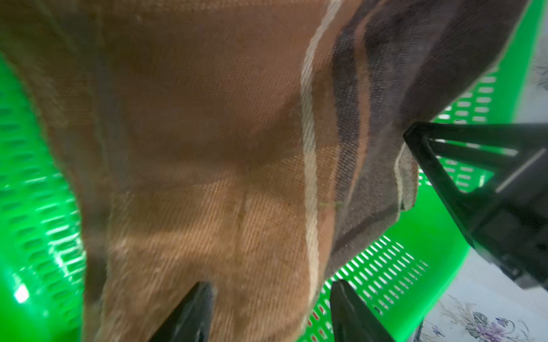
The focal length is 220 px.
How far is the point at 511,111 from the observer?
0.572 ft

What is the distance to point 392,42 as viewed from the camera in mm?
108

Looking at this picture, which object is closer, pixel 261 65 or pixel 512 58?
pixel 261 65

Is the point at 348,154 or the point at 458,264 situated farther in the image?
the point at 458,264

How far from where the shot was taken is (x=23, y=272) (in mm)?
111

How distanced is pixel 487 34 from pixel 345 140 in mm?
106

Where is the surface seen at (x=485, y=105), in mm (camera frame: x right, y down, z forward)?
(175, -51, 182)

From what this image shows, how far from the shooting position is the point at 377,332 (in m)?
0.067

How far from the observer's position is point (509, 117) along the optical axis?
176 mm

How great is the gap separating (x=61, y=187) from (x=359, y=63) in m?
0.158

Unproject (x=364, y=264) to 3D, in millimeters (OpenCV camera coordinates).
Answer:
(85, 83, 210)

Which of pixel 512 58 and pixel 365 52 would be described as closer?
pixel 365 52

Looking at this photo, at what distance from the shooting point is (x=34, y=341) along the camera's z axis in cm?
11.4

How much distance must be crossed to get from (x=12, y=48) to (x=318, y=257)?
0.147 metres

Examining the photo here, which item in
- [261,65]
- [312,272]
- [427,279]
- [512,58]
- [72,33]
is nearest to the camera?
[72,33]

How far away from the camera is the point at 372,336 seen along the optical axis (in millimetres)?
65

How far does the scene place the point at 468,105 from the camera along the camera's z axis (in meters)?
0.190

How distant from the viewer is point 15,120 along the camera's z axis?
3.71 inches

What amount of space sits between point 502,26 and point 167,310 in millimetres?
226

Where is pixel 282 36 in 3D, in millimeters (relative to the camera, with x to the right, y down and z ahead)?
(3, -51, 89)

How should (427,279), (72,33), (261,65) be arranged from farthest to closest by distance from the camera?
(427,279)
(261,65)
(72,33)

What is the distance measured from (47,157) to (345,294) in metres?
0.143

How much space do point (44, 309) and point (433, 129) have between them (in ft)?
0.823
